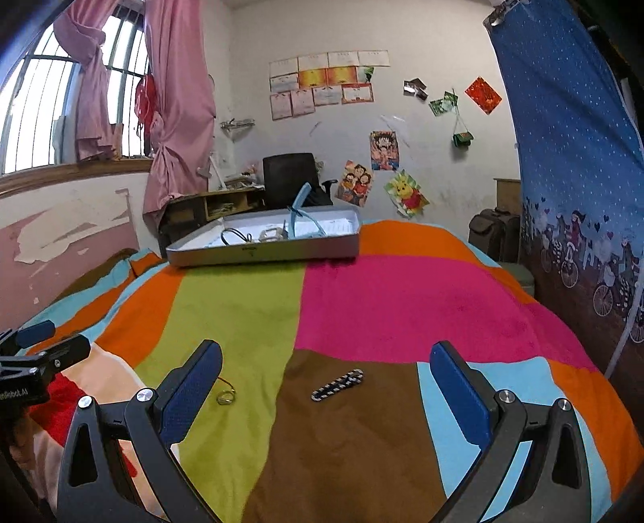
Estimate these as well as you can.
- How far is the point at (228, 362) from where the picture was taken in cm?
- Close to 27.5 cm.
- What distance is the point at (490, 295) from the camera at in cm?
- Its depth is about 28.9 cm.
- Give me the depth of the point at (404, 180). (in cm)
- About 202.2 cm.
